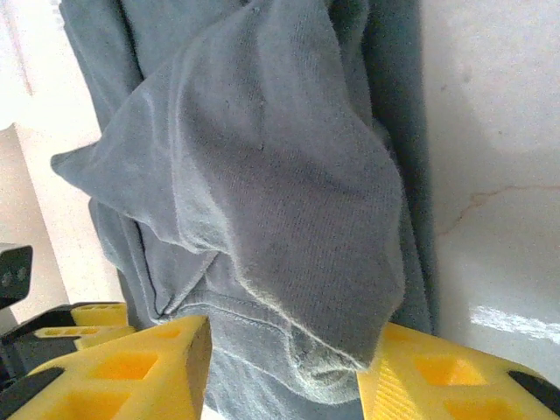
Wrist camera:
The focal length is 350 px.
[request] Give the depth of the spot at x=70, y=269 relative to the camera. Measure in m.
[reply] 0.554m.
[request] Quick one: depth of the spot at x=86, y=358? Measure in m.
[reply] The depth is 0.068m.
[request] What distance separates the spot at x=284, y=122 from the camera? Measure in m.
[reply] Its depth is about 0.087m.
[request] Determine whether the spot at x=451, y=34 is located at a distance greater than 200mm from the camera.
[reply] nope
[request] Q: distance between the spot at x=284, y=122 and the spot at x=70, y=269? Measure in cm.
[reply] My estimate is 59.0cm.
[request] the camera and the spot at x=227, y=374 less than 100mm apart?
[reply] nope
